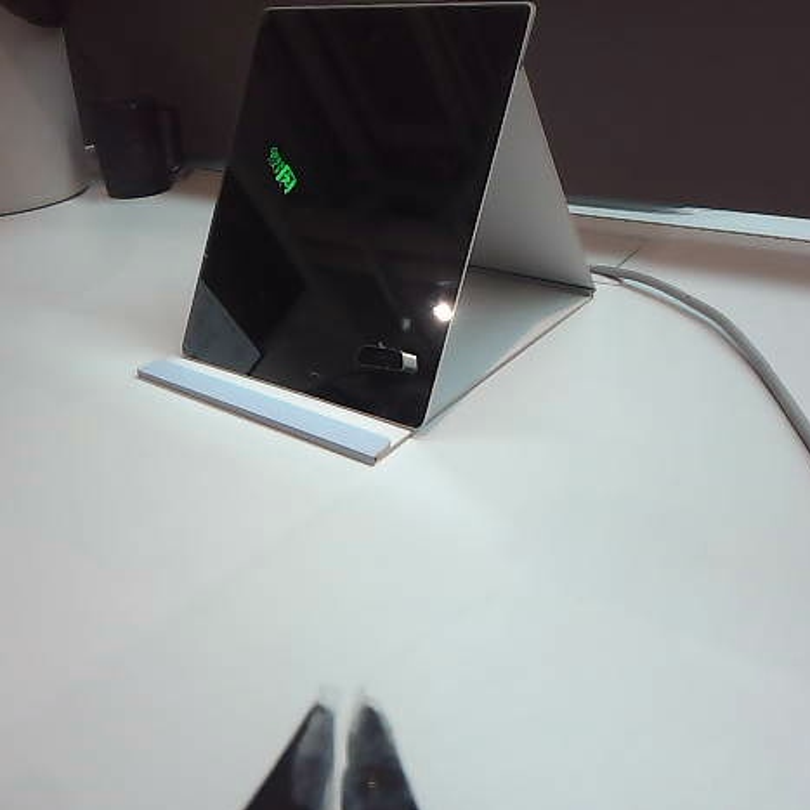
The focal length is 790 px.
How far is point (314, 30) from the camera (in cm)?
48.0
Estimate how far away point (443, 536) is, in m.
0.354
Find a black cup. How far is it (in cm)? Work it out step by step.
Position in the image: (137, 143)
Edge pixels: (134, 99), (141, 196)
Size in pixels = sqrt((141 - 134)^2 + (196 - 99)^2) = 97 px
Physical size: about 10.4 cm
Depth = focal length * physical size / size in pixels = 790 * 10.4 / 97 = 84.7 cm
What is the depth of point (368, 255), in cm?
45.7
